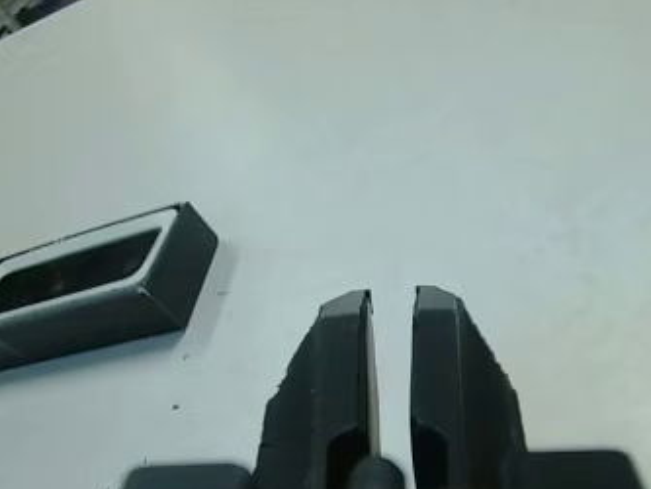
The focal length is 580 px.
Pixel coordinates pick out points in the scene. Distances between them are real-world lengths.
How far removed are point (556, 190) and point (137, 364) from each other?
5.98 inches

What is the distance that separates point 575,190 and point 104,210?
23.2cm

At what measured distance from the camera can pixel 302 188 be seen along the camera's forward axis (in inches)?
9.53

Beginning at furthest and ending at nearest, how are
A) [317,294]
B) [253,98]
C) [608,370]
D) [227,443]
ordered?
[253,98], [317,294], [227,443], [608,370]

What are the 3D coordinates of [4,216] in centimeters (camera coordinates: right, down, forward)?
(-18.5, -1.5, 36.7)

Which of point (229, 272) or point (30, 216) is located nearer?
point (229, 272)

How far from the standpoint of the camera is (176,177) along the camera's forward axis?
300 mm

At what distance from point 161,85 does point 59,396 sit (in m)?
0.24

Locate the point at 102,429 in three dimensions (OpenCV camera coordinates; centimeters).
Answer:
(-7.3, 6.1, 19.2)

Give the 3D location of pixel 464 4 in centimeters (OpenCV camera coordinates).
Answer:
(6.7, -11.4, 29.1)

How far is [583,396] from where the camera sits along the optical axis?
123mm

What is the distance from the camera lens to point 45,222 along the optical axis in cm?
33.5

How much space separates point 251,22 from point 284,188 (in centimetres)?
20.5

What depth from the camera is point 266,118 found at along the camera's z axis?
0.987ft

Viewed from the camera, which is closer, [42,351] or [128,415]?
[128,415]

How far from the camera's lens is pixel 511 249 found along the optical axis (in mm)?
166

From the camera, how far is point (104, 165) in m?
0.35

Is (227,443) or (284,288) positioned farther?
(284,288)

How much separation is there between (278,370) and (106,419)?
0.07 meters

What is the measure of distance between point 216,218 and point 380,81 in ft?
0.32

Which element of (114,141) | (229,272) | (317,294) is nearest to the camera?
(317,294)

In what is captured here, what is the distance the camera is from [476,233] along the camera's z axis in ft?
0.58

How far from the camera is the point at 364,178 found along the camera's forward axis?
227 mm
